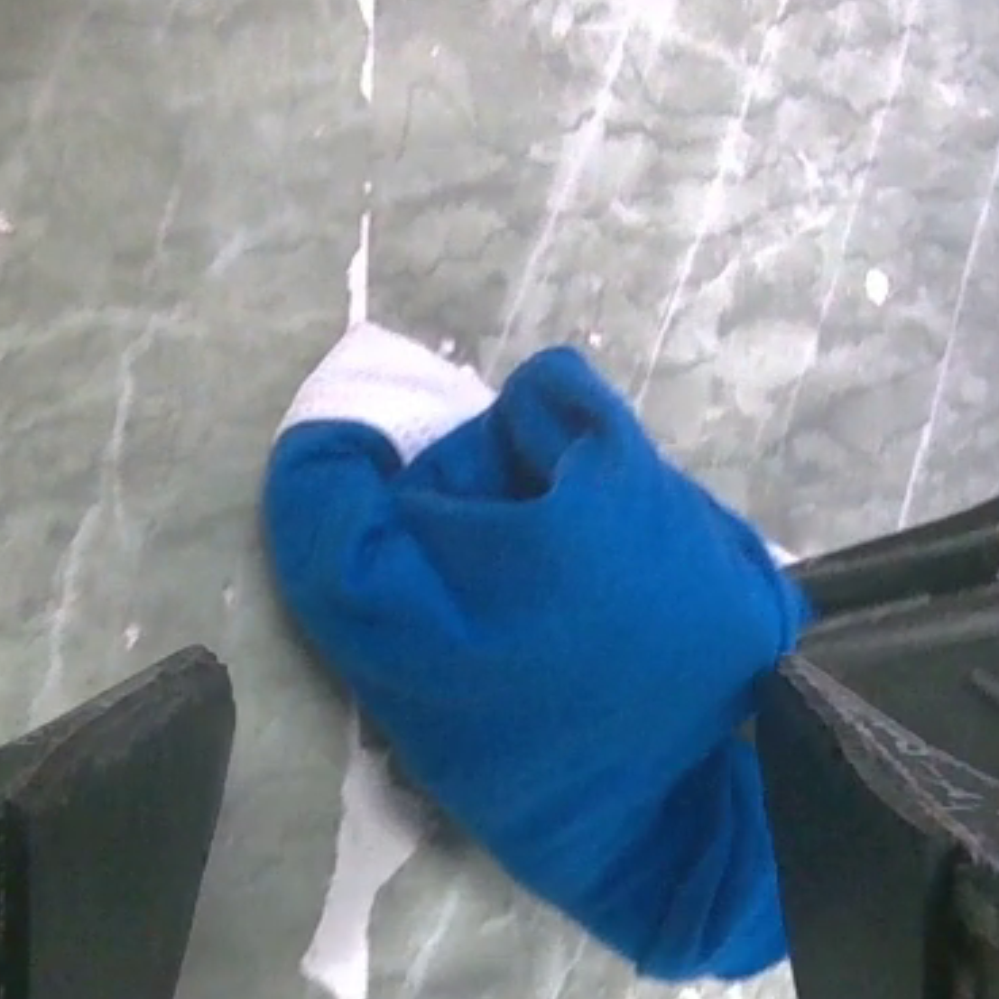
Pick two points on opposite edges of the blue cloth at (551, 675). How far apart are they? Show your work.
Actual size ~ 5.5 cm
Edges: (432, 795), (719, 508)
Size in the image = sqrt((719 - 432)**2 + (795 - 508)**2) = 406 px
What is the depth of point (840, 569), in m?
0.170
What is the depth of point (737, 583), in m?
0.149
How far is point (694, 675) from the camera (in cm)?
14.5
